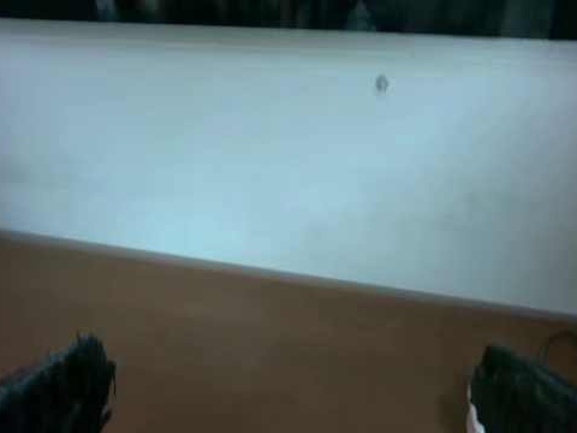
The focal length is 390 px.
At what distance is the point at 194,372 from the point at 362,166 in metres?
0.374

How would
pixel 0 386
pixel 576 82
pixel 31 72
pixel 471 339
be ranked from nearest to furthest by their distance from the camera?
pixel 0 386
pixel 576 82
pixel 471 339
pixel 31 72

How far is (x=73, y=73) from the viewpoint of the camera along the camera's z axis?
0.629 m

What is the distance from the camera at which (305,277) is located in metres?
0.699

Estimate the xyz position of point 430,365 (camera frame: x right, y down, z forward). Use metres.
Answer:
(0.194, 0.202, 0.526)

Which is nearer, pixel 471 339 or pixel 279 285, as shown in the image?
pixel 471 339

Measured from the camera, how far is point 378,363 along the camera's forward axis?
52.6 cm

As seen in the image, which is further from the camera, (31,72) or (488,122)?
(31,72)

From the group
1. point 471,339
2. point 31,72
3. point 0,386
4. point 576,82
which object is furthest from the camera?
point 31,72

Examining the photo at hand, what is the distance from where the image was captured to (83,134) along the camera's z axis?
67.2 cm

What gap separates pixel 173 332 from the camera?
1.862 ft

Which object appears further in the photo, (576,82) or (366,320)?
(366,320)

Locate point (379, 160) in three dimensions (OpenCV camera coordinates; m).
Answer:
(0.136, -0.084, 0.583)

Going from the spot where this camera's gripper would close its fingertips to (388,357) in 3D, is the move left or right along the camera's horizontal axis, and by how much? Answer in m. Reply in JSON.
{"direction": "right", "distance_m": 0.137}

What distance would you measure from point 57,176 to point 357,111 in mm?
557

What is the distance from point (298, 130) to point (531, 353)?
46.8 centimetres

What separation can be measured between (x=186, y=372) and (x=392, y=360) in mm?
275

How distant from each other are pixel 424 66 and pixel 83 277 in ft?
2.105

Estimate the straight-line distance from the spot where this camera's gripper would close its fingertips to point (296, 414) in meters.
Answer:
0.409

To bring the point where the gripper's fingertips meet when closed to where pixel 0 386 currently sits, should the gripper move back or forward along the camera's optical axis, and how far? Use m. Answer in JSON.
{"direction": "back", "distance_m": 0.027}

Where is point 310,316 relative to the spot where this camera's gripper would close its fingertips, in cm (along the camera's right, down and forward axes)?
(3.3, 12.2, 51.2)

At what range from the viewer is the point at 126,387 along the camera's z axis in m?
0.481

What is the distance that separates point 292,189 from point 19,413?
22.63 inches

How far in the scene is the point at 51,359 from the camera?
0.079 metres

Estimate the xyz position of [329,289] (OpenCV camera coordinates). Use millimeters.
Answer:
(72, 125, 672)

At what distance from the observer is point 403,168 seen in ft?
1.907

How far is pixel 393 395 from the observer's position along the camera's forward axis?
48.0 cm
